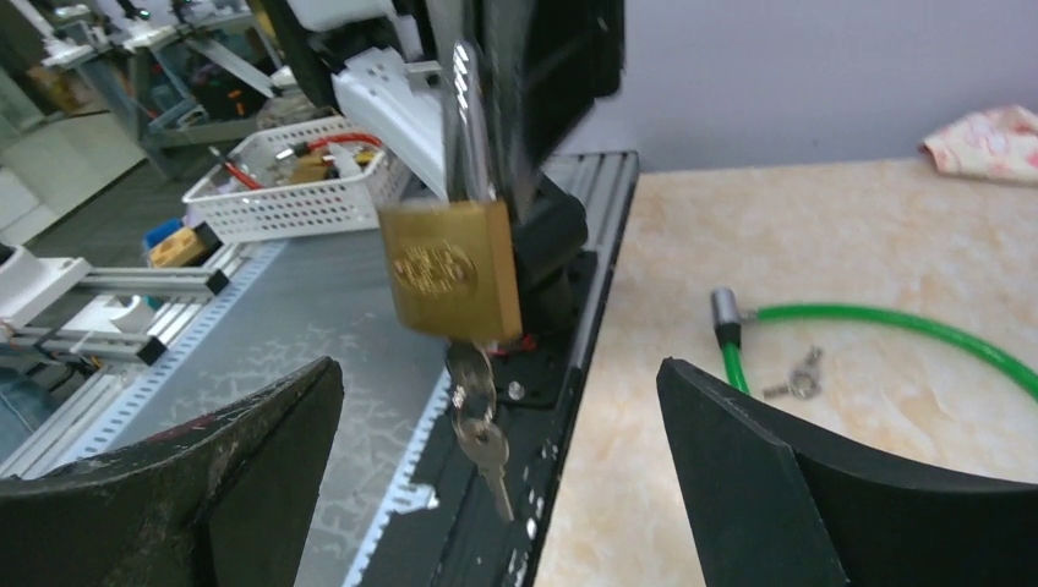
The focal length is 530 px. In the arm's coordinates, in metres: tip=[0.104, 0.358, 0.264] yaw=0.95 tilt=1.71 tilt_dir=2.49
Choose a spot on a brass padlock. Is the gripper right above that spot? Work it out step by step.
Brass padlock: at (448, 239)
Where the gripper would land: (505, 370)
Gap right in the image ~ -0.002 m
Gap up in the image ~ -0.001 m
Image right, in the arm's axes = (cos(yaw), sin(yaw)) = (cos(0.95), sin(0.95)) = (0.582, 0.813)
Image up, in the arm's axes = (-sin(yaw), cos(yaw)) = (-0.813, 0.582)
Move = gap right * image right + gap up * image up = -0.002 * (0.582, 0.813) + (-0.001) * (-0.813, 0.582) = (0.000, -0.002) m
New position = tip + move = (0.104, 0.358) + (0.000, -0.002) = (0.104, 0.356) m
Distance to move = sqrt(0.000**2 + (-0.002)**2) = 0.002 m
Lined up (within 0.02 m)? 0.002 < 0.02, so yes
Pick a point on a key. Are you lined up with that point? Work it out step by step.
Key: at (487, 461)
Where the gripper would land: (505, 370)
Gap right in the image ~ -0.008 m
Gap up in the image ~ -0.020 m
Image right, in the arm's axes = (cos(yaw), sin(yaw)) = (cos(0.95), sin(0.95)) = (0.582, 0.813)
Image up, in the arm's axes = (-sin(yaw), cos(yaw)) = (-0.813, 0.582)
Move = gap right * image right + gap up * image up = -0.008 * (0.582, 0.813) + (-0.020) * (-0.813, 0.582) = (0.012, -0.018) m
New position = tip + move = (0.104, 0.358) + (0.012, -0.018) = (0.116, 0.340) m
Distance to move = sqrt(0.012**2 + (-0.018)**2) = 0.022 m
Lined up (within 0.02 m)? 0.022 >= 0.02, so no
